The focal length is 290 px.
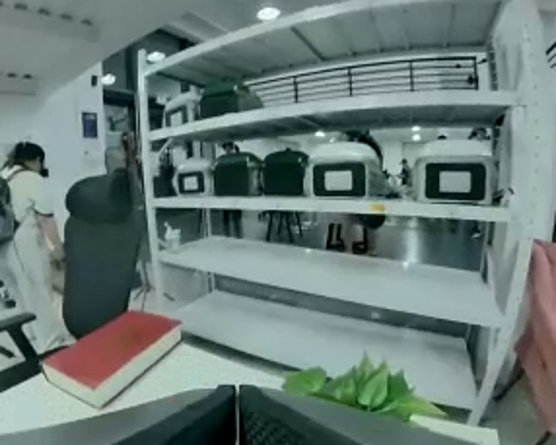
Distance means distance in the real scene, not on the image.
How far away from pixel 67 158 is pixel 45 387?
15.281ft

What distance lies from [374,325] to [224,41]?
75.48 inches

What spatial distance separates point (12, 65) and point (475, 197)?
184.77 inches

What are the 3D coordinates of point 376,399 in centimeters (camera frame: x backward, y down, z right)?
(-28.5, 18.9, 11.1)

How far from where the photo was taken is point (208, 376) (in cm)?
52.1

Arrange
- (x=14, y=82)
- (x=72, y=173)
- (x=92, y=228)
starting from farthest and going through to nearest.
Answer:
(x=72, y=173), (x=14, y=82), (x=92, y=228)

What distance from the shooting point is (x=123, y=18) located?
2398 millimetres

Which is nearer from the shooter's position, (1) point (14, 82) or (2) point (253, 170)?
(2) point (253, 170)

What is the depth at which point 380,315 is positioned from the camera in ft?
6.21

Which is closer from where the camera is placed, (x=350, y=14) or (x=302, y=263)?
(x=350, y=14)

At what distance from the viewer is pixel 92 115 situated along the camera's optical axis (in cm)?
426.5

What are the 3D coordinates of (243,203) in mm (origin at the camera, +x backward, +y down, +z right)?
(-1495, -100, -172)

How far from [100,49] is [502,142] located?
3659 mm

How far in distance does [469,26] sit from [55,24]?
3.31 meters

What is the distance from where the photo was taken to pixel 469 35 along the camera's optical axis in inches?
50.67

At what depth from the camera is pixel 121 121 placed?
5.03 m

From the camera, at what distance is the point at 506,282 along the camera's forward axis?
1254 mm

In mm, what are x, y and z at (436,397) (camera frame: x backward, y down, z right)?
(-1206, 810, 778)

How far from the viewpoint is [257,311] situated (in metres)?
2.08

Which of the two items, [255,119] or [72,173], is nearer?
[255,119]

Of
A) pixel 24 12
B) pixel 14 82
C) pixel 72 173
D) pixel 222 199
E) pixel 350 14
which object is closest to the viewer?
pixel 350 14

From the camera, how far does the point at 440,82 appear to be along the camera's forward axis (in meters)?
6.24

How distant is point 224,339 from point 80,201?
1.20 meters
